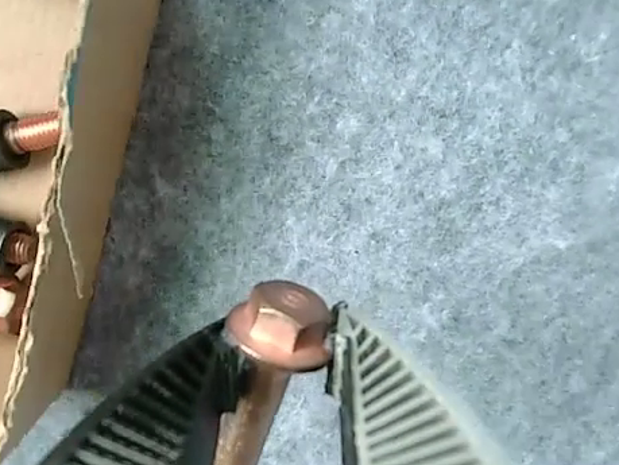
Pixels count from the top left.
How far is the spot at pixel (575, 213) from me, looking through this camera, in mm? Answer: 176
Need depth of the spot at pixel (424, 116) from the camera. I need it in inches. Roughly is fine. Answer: 7
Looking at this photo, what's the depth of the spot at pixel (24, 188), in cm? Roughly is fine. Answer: 19
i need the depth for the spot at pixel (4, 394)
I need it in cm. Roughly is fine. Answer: 18
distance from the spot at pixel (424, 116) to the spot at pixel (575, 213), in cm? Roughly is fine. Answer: 5
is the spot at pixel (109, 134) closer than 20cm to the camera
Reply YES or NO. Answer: YES.
